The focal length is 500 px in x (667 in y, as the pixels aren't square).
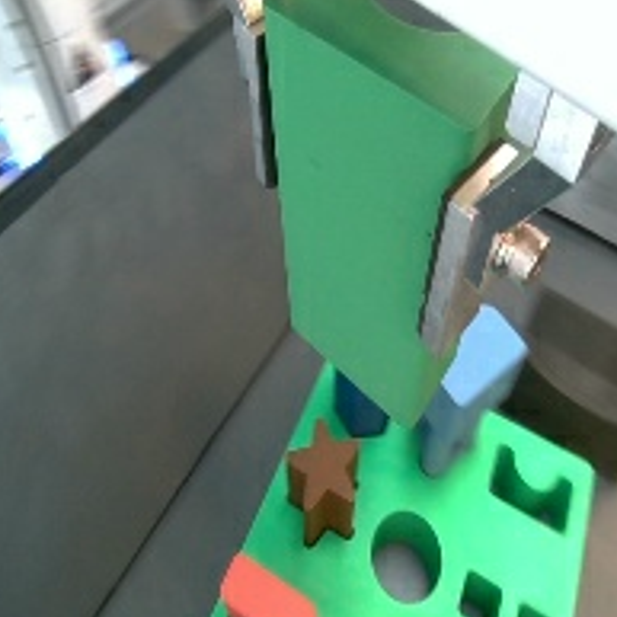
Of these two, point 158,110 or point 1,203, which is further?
point 158,110

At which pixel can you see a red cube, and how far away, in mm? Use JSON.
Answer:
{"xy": [270, 612], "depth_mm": 299}

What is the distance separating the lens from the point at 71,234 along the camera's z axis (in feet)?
1.31

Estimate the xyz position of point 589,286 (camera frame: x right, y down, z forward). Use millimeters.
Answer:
(317, -19, 550)

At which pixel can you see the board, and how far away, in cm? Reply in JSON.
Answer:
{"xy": [541, 573], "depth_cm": 35.4}

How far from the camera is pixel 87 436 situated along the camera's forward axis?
0.40 m

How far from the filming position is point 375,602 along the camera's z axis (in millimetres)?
347

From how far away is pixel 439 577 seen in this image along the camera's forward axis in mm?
362

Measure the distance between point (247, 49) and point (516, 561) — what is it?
13.20 inches

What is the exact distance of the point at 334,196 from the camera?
0.16 meters

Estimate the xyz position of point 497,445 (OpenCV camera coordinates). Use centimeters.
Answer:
(15.6, 8.5, 40.4)

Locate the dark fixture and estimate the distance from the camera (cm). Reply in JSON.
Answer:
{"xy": [586, 359], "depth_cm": 48.8}

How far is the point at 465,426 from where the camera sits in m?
0.34

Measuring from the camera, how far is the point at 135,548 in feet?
1.36

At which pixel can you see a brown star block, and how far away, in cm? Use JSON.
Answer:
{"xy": [324, 487], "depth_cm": 33.7}

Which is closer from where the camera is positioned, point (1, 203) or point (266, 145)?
point (266, 145)

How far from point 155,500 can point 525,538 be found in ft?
0.99

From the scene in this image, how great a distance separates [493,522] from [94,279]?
0.35 metres

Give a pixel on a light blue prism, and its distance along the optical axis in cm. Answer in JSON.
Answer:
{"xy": [474, 382], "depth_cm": 31.6}

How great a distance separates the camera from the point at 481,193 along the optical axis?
0.369 ft

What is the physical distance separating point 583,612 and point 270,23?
0.42m

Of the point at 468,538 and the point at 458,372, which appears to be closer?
the point at 458,372
